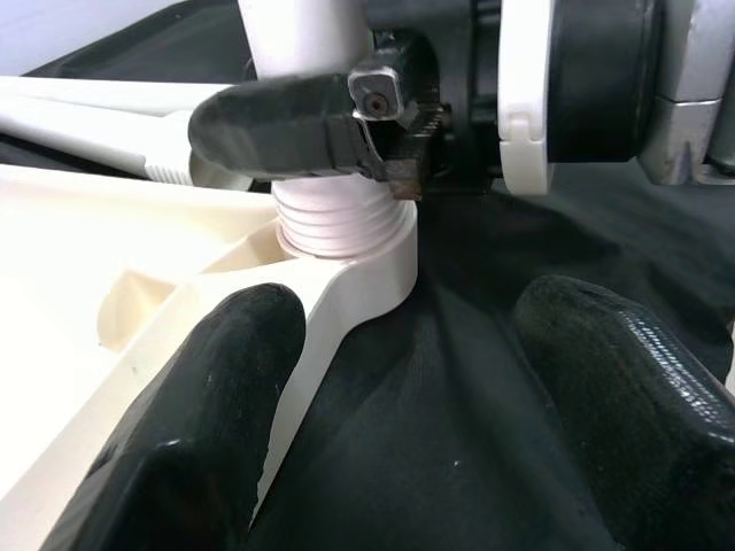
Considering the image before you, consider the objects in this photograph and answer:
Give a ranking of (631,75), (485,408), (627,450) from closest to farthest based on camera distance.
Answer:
(627,450)
(631,75)
(485,408)

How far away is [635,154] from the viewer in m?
0.108

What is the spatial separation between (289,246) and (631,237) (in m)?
0.131

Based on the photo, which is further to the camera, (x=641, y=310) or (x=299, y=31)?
(x=299, y=31)

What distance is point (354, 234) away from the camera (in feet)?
0.486

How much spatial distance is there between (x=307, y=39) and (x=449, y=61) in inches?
1.34

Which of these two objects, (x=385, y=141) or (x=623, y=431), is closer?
(x=623, y=431)

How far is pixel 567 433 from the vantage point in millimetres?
80

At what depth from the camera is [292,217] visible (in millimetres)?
147

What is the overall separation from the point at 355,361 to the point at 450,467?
49 millimetres

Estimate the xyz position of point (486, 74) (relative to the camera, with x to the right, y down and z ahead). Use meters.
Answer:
(0.024, -0.044, 0.101)

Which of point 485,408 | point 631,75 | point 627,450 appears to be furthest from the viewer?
point 485,408

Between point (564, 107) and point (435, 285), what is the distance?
0.093 m

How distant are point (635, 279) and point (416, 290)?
0.079 meters

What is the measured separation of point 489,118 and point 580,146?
2.3 cm

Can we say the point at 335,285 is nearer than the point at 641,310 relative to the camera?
No

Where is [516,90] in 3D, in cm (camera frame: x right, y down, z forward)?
(2.9, -3.8, 9.7)

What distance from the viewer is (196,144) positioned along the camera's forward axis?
131 mm

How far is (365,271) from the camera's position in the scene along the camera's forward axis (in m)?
0.157

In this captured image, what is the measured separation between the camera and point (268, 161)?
120mm

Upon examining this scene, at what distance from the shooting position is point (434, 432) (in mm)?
141

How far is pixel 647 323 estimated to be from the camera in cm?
6.9

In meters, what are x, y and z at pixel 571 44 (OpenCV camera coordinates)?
(0.041, -0.048, 0.097)
